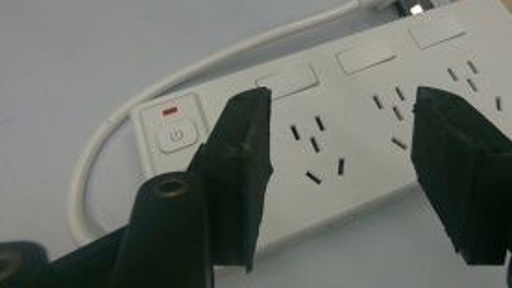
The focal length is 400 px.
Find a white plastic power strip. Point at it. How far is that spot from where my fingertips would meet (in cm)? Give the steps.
Where the fingertips would meet: pixel (337, 119), depth ≈ 11.2 cm
White plastic power strip: pixel (457, 48), depth ≈ 21.5 cm
Ahead = object depth − fingertip depth = 21.5 − 11.2 = 10.3 cm
Right of the fingertips ≈ 7.2 cm
Down from the fingertips ≈ -3.2 cm
Straight-line distance = √(ahead² + right² + down²) = √(10.3² + 7.2² + (-3.2)²) = 13.0 cm
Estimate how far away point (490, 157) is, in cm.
7.2
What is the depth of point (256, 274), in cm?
18.2
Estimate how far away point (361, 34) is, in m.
0.218
